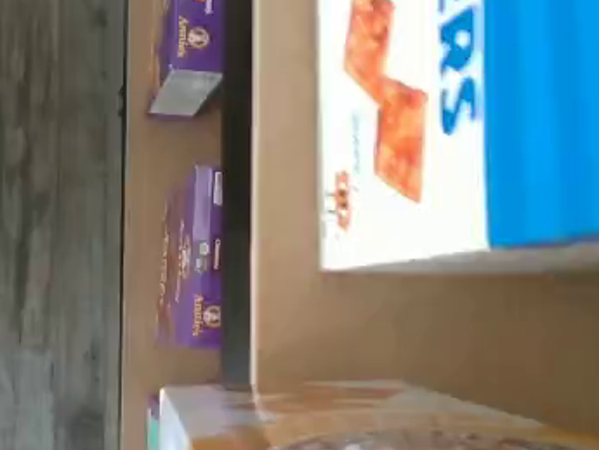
i need the depth for pixel (x=138, y=325)
Reply in plain English.

The camera depth at pixel (x=138, y=325) is 961 millimeters.

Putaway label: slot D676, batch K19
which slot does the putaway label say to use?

slot D676

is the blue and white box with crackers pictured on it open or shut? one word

shut

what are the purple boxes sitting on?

a brown shelf

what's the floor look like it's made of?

grey wood planks

